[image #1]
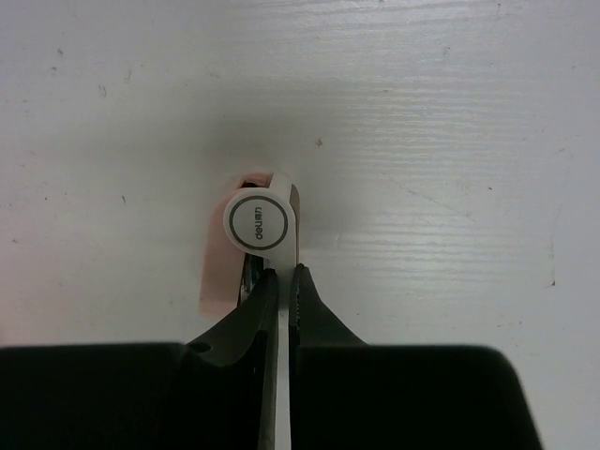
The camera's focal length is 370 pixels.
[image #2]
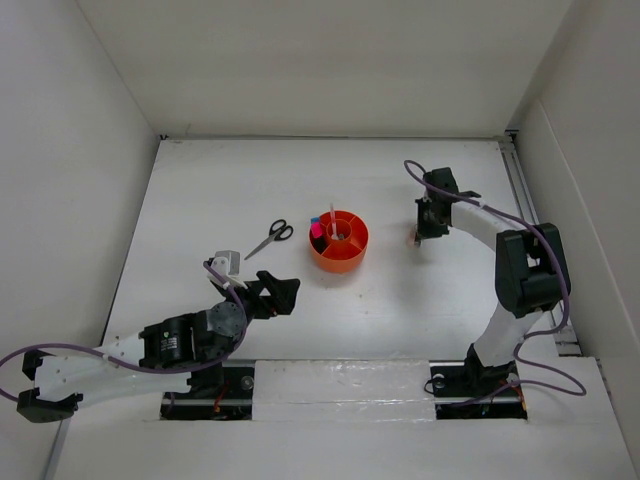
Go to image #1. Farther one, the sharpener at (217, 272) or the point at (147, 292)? The point at (147, 292) is further.
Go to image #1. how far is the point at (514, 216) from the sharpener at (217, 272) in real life It's about 13 cm.
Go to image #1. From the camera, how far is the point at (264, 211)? Depth: 13 cm.
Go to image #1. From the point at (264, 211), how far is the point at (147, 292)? Straight line: 9 cm.
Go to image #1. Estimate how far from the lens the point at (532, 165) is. It's about 15 cm away.
